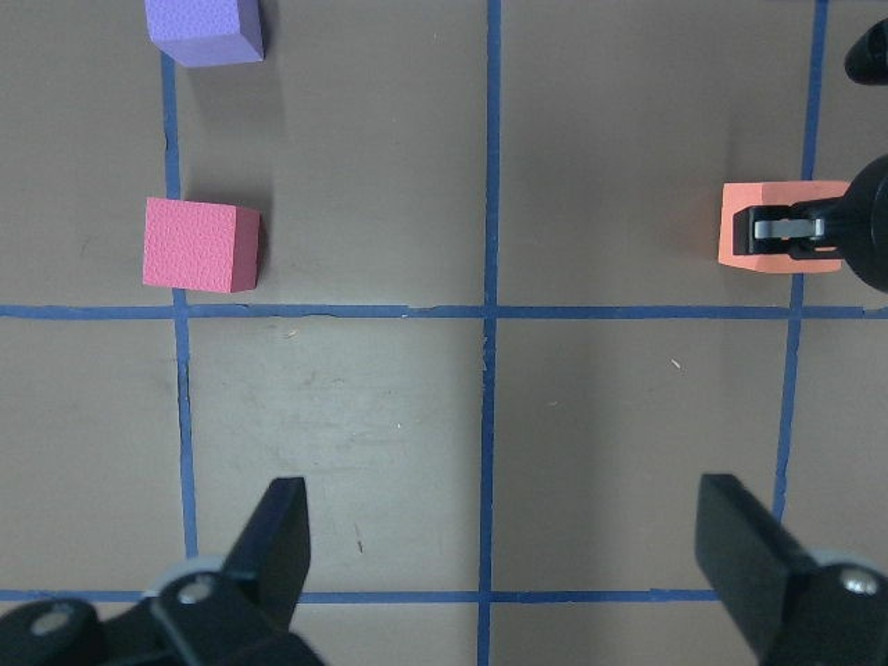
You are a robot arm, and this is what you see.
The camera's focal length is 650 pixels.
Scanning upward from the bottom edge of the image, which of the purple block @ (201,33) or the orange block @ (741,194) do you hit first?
The orange block.

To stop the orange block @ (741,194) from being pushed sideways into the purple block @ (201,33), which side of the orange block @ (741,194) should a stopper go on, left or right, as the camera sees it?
Left.

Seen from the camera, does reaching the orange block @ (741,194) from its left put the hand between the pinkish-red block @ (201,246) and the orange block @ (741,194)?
Yes.

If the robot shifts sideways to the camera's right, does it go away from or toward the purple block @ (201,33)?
Away from.

